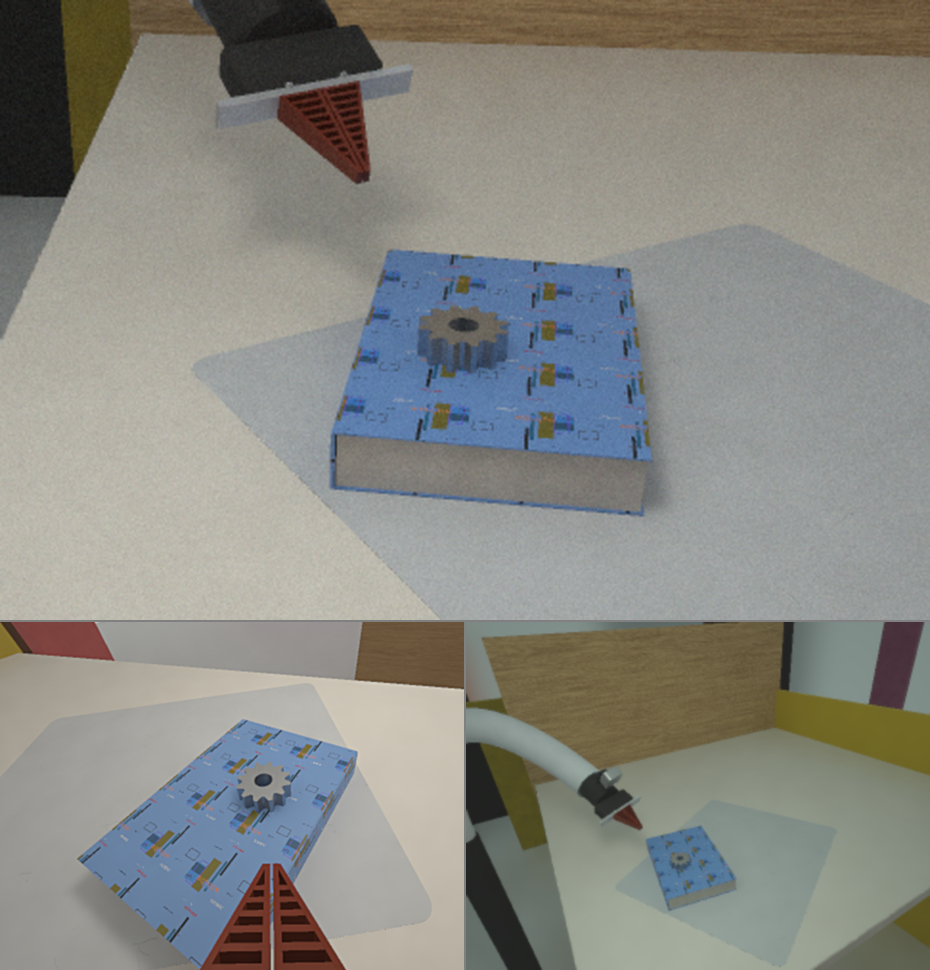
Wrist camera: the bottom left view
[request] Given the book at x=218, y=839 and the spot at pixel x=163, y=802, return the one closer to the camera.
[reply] the book at x=218, y=839
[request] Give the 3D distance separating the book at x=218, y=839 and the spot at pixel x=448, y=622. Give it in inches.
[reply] ~55.1 in
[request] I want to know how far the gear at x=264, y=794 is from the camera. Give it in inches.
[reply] ~8.1 in
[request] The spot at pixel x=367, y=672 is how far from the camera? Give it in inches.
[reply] ~47.2 in
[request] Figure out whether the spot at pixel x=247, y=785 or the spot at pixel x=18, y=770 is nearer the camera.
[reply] the spot at pixel x=247, y=785
